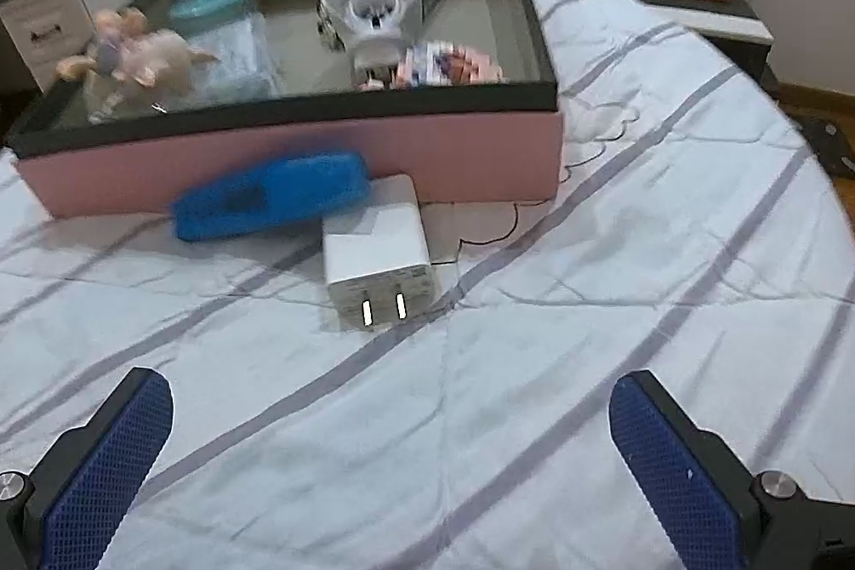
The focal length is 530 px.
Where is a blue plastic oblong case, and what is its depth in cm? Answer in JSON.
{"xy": [270, 197], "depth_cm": 20.9}
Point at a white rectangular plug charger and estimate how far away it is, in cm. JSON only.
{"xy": [376, 261], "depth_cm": 18.9}
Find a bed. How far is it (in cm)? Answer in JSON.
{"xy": [397, 453], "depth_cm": 15.8}
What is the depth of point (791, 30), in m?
1.104
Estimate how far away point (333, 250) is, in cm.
19.5
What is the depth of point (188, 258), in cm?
22.8
